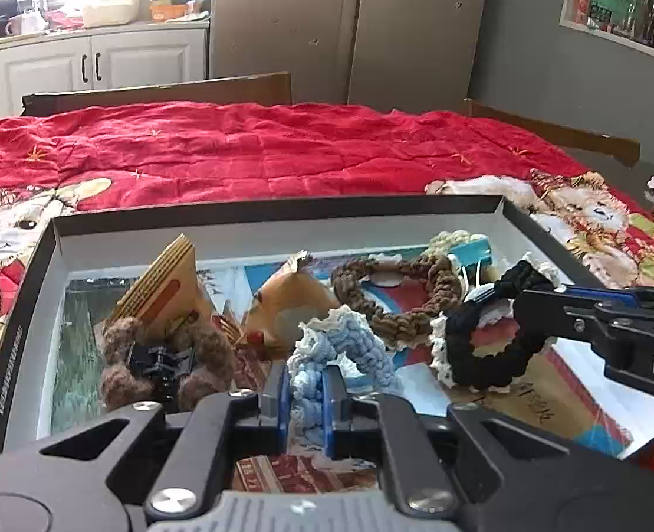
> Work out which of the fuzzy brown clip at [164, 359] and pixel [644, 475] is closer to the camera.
pixel [644, 475]
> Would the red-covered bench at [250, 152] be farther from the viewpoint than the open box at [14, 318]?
yes
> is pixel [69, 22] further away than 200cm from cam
no
